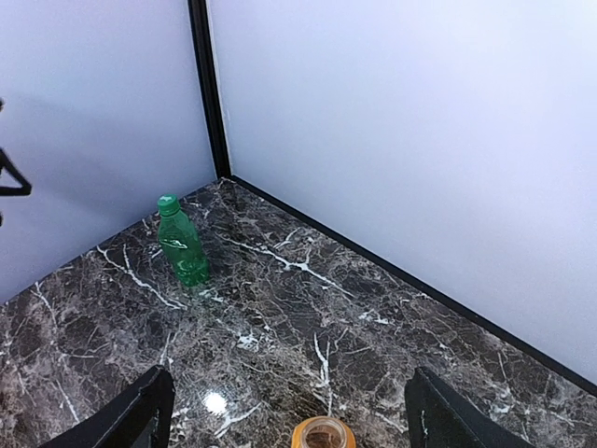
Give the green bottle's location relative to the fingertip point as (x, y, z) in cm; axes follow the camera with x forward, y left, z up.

(34.3, 16.0, 4.1)

